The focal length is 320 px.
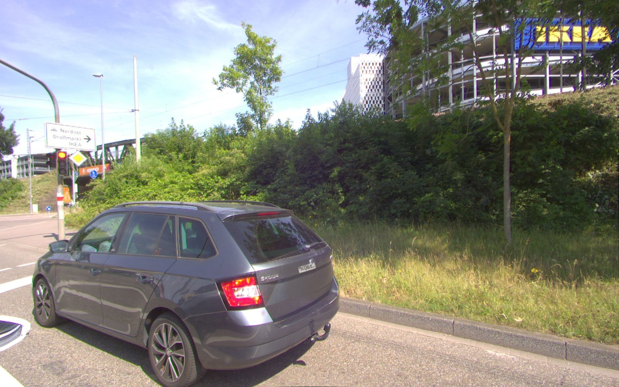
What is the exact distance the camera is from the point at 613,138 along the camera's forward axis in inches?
416

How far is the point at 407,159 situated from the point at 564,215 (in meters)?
4.67

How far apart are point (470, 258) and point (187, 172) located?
15.5m

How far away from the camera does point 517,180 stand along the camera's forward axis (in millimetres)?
10272

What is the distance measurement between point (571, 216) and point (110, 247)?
10614mm

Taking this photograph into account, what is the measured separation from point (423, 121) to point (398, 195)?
360cm

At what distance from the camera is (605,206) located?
972 centimetres

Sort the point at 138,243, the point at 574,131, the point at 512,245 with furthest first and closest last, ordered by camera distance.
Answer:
the point at 574,131
the point at 512,245
the point at 138,243

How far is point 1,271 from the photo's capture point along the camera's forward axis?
265 inches

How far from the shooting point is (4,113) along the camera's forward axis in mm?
50699

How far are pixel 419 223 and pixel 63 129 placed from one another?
12.7 metres

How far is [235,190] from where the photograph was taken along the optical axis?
539 inches

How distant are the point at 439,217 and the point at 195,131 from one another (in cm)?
1910

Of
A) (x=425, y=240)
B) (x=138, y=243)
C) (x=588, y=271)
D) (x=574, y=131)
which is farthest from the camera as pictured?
(x=574, y=131)

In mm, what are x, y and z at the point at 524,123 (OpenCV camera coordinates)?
(7699, -2612, 11354)

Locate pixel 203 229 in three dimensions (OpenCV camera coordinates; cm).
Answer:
(-85, 23, 252)

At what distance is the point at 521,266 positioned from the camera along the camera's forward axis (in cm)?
594

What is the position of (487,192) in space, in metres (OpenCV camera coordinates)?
(5.62, -0.21, 10.02)

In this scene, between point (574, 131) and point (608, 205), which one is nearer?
point (608, 205)

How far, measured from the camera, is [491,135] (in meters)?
11.7

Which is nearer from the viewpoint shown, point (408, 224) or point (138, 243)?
point (138, 243)

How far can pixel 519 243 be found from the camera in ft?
24.8

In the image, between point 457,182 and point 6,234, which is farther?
point 6,234
